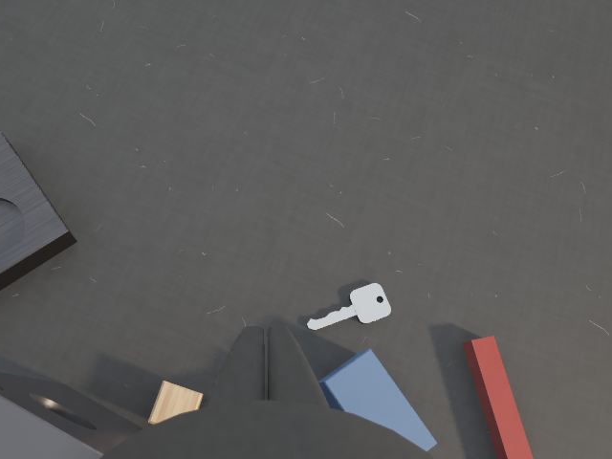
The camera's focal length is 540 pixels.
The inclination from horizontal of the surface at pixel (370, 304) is 0°.
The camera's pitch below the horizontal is 69°.
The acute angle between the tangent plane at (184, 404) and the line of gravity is 90°.
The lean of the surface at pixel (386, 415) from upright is 90°.
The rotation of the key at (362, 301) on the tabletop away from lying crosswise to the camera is 22°.
